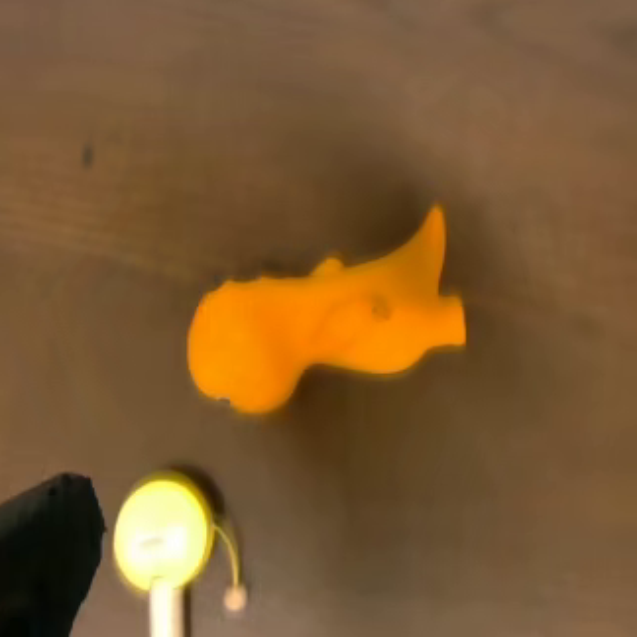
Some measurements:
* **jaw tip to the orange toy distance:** 20.9 cm.
